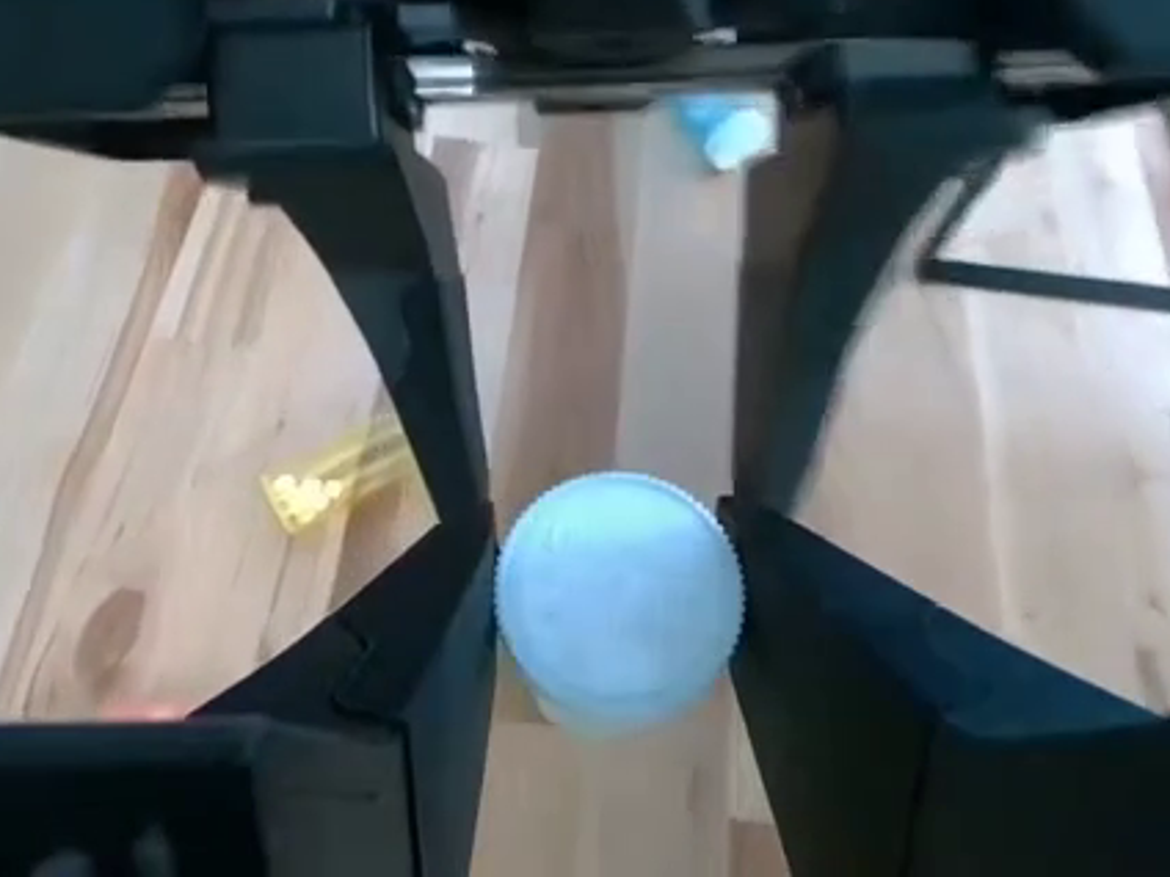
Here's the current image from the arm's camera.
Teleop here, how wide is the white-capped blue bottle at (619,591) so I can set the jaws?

0.025 m

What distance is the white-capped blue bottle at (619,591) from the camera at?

0.092 m

